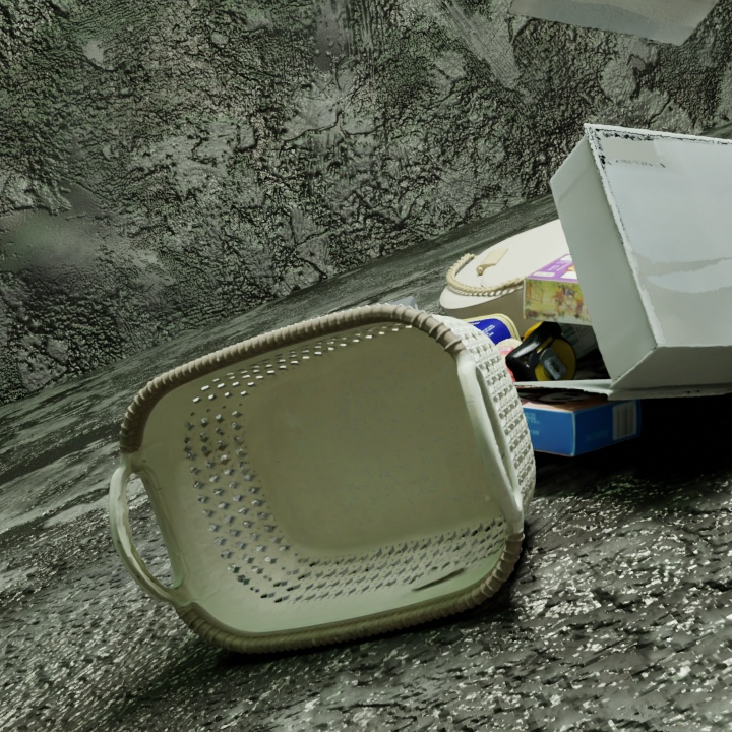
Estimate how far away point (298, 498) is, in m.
0.507
